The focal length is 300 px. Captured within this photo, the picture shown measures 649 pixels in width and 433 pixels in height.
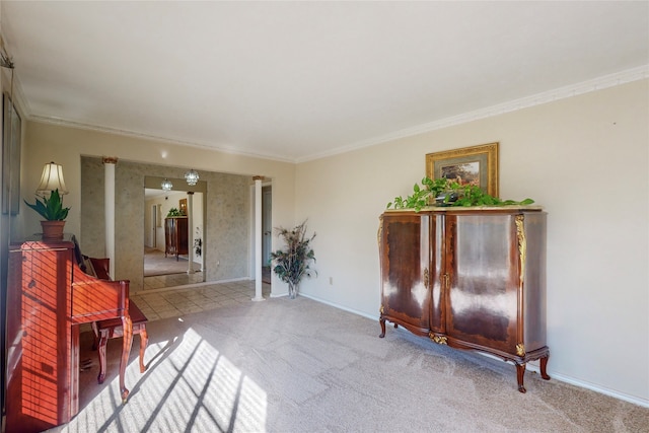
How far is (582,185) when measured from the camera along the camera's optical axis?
100 inches

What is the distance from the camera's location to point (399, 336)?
357 cm

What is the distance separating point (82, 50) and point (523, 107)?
3622mm

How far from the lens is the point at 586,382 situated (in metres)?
2.50

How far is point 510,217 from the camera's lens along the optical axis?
2.47m

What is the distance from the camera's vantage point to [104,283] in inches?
87.7

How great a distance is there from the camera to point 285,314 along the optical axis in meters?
4.39

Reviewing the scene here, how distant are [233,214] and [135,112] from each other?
3.78m

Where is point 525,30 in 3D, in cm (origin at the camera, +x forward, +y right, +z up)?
(184, 122, 113)

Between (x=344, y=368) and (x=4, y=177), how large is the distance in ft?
10.0

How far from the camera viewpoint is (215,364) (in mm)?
2850

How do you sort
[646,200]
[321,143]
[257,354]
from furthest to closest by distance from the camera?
[321,143], [257,354], [646,200]

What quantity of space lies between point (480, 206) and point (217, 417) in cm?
265

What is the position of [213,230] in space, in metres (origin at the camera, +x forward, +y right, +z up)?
(6.53, -2.40, -0.31)

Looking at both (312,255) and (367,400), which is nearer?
(367,400)

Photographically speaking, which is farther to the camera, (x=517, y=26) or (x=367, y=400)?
(x=367, y=400)

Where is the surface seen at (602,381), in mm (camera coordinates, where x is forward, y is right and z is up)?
(2434, 2241, -1331)

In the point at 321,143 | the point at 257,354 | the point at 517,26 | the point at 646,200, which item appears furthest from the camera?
the point at 321,143

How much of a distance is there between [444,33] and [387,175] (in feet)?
7.43

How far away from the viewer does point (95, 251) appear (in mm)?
5055

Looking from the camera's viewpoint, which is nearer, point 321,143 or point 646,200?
point 646,200

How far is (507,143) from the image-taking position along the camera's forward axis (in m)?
2.97

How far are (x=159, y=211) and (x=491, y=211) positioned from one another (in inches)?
441
